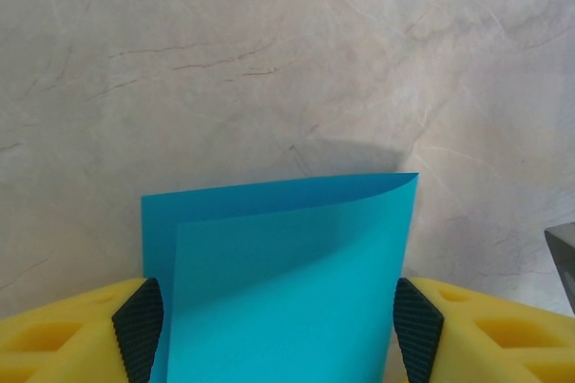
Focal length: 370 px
how much further does the gripper need to advance to be level with the thin teal-blue paper sheet at [280, 288]
Answer: 1.9 cm
Could you tell me how far to the left or right the thin teal-blue paper sheet at [280, 288] is from the fingers?
Answer: right by 0.1 cm
